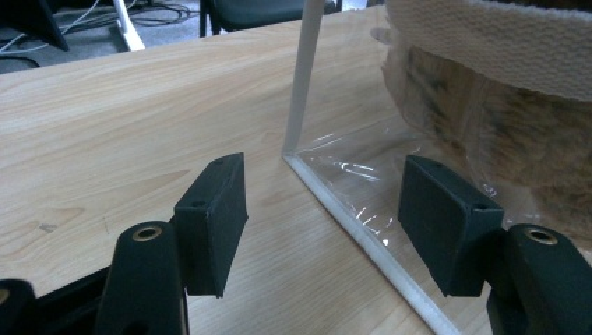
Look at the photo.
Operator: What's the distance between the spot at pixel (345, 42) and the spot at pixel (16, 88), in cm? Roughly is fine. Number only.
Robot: 35
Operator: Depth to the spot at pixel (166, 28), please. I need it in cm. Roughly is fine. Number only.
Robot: 161
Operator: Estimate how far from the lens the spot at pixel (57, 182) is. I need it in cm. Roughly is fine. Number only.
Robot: 21
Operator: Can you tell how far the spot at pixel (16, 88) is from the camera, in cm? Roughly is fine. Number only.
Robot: 28
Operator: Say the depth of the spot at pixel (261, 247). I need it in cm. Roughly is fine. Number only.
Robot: 19
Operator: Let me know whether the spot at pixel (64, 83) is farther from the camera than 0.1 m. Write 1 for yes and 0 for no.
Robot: 1
